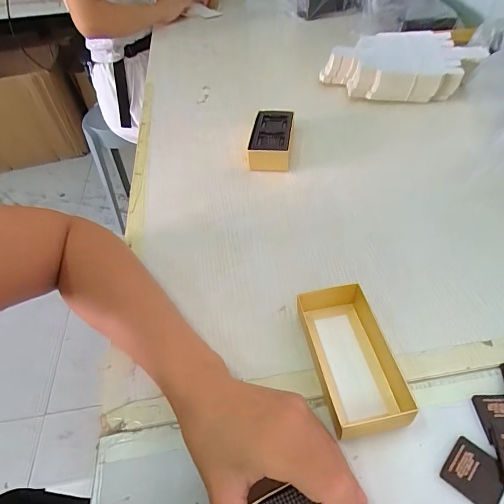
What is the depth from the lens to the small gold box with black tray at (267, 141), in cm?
51.9
